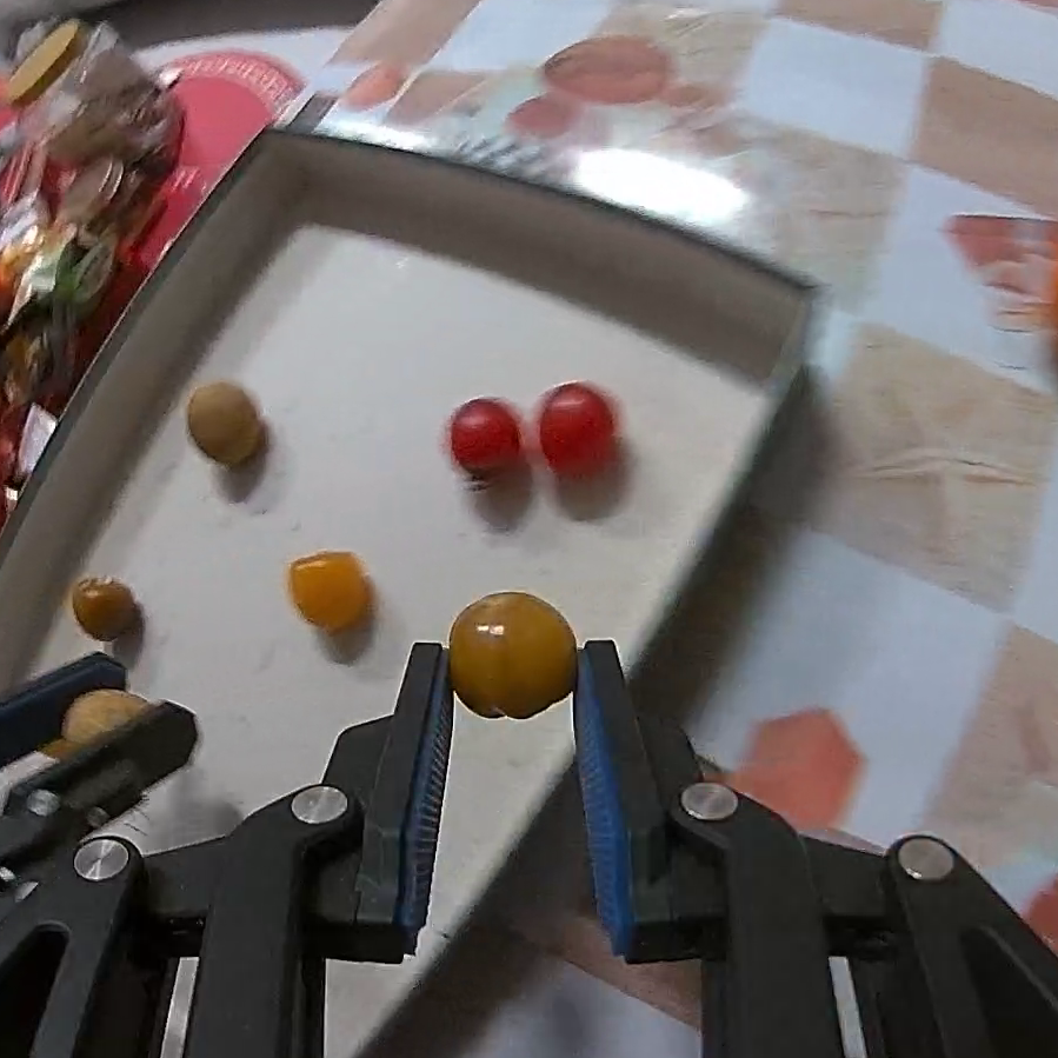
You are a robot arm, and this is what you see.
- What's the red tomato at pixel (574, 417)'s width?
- My estimate is 1.9 cm.
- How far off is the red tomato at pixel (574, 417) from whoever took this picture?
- I'd estimate 17.6 cm.
